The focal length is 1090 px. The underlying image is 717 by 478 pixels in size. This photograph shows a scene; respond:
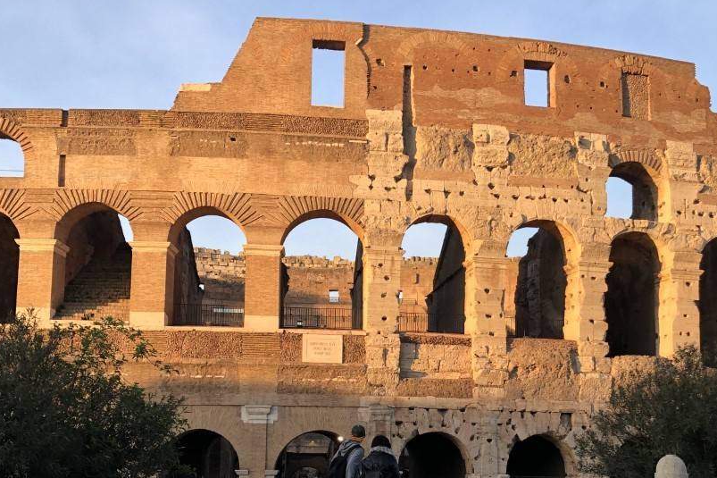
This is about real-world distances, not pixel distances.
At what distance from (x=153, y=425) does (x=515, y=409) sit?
282 inches

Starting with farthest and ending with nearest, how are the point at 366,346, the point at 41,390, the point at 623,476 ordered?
the point at 366,346, the point at 623,476, the point at 41,390

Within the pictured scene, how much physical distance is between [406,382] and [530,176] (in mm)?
4447

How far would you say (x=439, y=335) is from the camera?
1923cm

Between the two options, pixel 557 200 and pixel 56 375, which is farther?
pixel 557 200

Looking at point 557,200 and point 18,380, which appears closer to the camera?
point 18,380

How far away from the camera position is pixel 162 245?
18917mm

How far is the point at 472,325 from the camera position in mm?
19281

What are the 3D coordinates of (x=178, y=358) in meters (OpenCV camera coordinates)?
(-3.06, 2.03, 18.54)

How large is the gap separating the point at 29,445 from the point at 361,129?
30.1ft

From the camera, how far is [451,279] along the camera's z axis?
77.1 ft

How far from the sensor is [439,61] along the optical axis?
65.9 ft

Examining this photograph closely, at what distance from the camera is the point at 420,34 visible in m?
20.2

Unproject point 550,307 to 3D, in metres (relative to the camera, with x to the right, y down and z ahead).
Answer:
(4.08, 1.46, 23.04)

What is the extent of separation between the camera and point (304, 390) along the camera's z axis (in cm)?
1864

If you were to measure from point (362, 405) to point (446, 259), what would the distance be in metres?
6.56

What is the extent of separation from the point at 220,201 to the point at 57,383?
6243 millimetres

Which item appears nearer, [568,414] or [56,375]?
[56,375]

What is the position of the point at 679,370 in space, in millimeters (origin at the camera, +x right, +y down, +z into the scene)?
(5112, 2094, 17268)

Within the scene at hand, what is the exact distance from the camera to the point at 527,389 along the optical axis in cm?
1920

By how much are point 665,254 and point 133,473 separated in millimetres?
11054

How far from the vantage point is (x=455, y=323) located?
23.1 m

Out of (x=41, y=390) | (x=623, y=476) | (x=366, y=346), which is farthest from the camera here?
(x=366, y=346)
